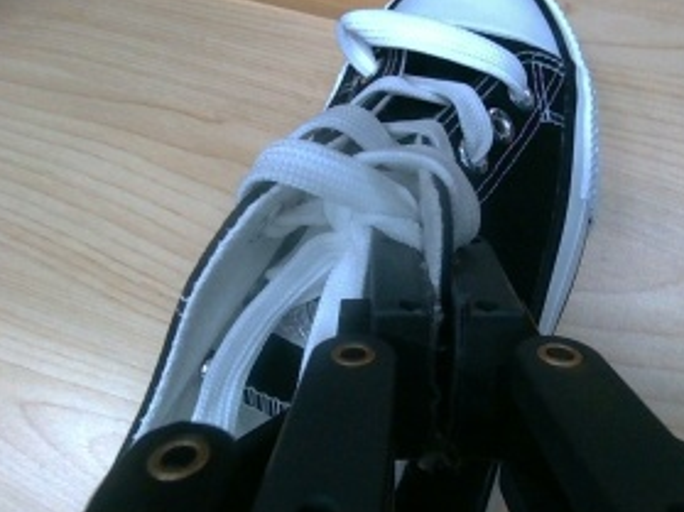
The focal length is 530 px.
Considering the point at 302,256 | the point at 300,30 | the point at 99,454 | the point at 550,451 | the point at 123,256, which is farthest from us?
the point at 300,30

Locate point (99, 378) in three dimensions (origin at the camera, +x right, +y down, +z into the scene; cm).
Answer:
(-8.6, 4.4, 19.6)

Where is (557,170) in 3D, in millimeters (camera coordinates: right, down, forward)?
(56, -22, 134)

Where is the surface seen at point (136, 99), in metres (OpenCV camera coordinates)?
(-0.088, -0.068, 0.233)

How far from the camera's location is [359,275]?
110 mm

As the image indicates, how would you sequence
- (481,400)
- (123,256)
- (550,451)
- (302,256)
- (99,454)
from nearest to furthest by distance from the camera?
(550,451), (481,400), (302,256), (99,454), (123,256)

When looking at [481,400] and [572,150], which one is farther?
[572,150]

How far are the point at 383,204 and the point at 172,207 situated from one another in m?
0.126

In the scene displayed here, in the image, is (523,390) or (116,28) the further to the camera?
(116,28)

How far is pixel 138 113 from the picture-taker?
0.757 ft

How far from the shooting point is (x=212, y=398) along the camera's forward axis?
0.417 ft

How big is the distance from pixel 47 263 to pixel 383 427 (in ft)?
0.641

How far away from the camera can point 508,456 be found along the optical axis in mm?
78

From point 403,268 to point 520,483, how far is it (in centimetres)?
3.9

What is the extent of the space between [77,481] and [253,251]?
118 mm

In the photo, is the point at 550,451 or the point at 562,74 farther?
the point at 562,74

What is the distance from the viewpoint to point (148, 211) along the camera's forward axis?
0.704 ft

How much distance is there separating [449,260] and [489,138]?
5.6cm

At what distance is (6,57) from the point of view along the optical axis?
0.830 feet

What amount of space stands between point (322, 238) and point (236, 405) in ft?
0.144

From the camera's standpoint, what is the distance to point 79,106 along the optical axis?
0.237 meters

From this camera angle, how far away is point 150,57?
23.9cm

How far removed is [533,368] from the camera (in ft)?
0.228
